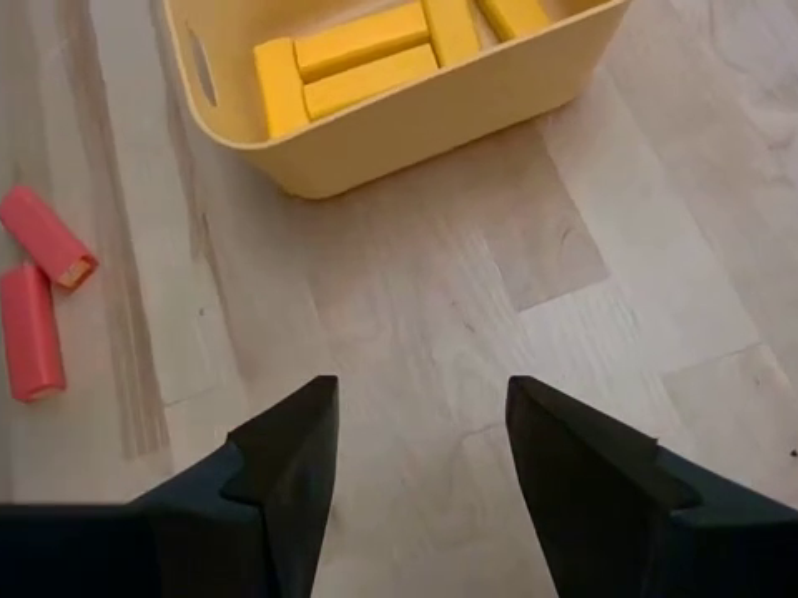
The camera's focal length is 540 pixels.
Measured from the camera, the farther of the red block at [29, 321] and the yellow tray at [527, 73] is the red block.
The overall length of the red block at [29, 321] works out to 7.7 cm.
